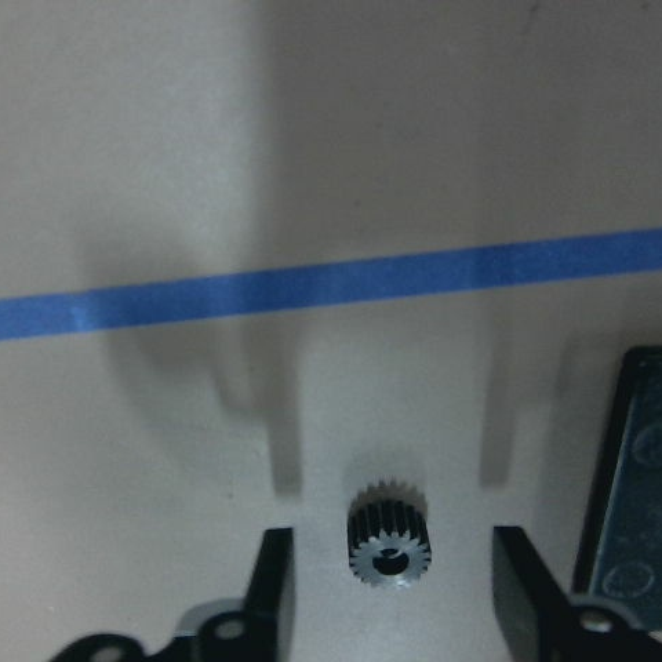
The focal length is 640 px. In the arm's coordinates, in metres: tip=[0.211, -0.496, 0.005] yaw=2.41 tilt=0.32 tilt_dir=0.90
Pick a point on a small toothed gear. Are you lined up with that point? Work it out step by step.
Small toothed gear: at (388, 541)
Spot straight below the gripper: (391, 552)
Offset right in the picture: about -0.001 m
Offset up in the picture: about 0.004 m
Picture right, in the arm's axes = (cos(yaw), sin(yaw)) = (cos(2.41), sin(2.41)) = (-0.744, 0.668)
Picture up, in the arm's axes = (-sin(yaw), cos(yaw)) = (-0.668, -0.744)
Move = offset right * picture right + offset up * picture up = -0.001 * (-0.744, 0.668) + 0.004 * (-0.668, -0.744) = (-0.002, -0.004) m
Target = tip + move = (0.211, -0.496) + (-0.002, -0.004) = (0.209, -0.500) m
Distance to move = sqrt((-0.002)^2 + (-0.004)^2) = 0.004 m
Lined up (within 0.02 m)? 0.004 < 0.02, so yes
